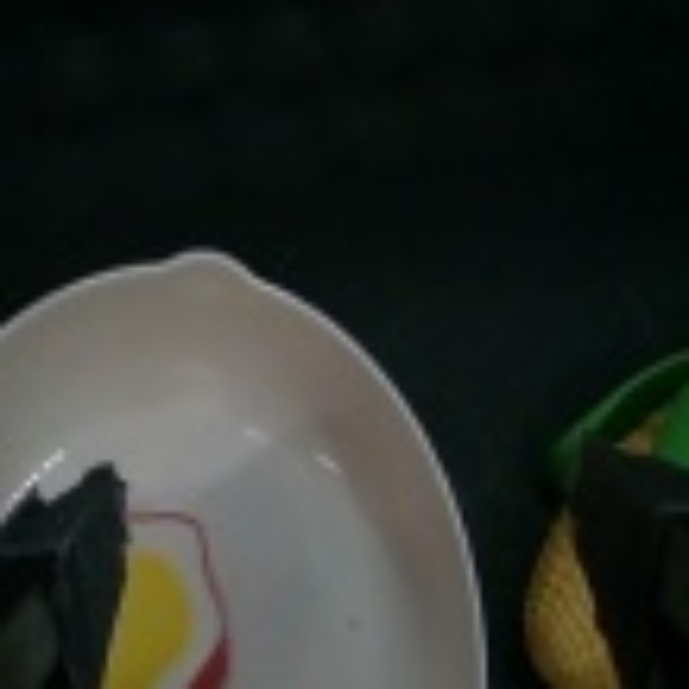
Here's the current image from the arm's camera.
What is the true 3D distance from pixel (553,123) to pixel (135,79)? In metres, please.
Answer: 0.10 m
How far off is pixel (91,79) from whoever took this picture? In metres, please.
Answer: 0.23 m
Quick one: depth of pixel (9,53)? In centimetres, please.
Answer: 23 cm
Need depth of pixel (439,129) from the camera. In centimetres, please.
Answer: 24 cm
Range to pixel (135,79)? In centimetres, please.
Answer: 23 cm
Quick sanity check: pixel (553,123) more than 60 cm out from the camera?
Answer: no
